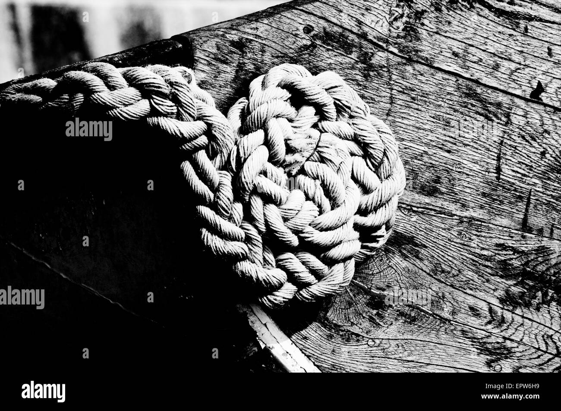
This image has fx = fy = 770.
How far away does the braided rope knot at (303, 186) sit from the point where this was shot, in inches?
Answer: Around 41.1 in.
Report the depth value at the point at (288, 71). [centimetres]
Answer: It's 106.8 cm away.
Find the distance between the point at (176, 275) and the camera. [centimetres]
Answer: 109.8 cm, roughly.
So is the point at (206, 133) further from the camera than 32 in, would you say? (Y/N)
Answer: Y
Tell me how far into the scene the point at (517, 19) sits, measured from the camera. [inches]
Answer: Depth: 47.4 in.
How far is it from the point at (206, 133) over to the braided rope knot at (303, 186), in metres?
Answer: They're about 0.151 m apart.
